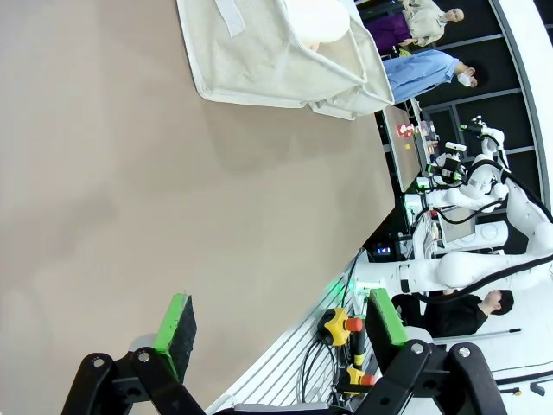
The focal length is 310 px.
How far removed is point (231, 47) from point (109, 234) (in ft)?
0.758

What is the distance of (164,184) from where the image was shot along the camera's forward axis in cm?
28.8

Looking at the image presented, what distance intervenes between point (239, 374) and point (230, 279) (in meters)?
0.112

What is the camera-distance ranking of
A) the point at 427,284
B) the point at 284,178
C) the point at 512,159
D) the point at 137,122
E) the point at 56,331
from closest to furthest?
the point at 56,331, the point at 137,122, the point at 284,178, the point at 427,284, the point at 512,159

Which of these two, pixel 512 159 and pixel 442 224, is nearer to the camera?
pixel 442 224

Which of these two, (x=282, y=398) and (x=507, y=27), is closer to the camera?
(x=282, y=398)

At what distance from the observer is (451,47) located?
3.345 meters

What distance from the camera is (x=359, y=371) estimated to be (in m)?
0.844

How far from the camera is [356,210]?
0.726m

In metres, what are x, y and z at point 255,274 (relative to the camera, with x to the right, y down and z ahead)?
(-0.026, 0.077, 0.381)

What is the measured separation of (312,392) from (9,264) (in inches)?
29.33

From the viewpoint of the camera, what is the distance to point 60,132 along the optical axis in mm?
202

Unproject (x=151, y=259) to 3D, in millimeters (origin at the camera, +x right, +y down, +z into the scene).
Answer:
(-111, 42, 262)

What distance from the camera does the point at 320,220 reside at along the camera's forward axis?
0.555m

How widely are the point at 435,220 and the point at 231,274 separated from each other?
2.623 m

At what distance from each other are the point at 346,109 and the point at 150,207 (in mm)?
560

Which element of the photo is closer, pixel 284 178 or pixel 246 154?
pixel 246 154

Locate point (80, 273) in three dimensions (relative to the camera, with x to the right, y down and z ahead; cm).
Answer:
(-14.9, 4.7, 20.4)

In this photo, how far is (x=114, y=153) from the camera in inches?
9.61

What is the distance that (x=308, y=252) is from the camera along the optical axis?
500mm

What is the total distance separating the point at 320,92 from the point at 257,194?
187 millimetres

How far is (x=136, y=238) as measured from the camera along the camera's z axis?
253 mm

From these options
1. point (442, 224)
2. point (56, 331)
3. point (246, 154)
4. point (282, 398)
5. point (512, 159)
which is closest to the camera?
point (56, 331)
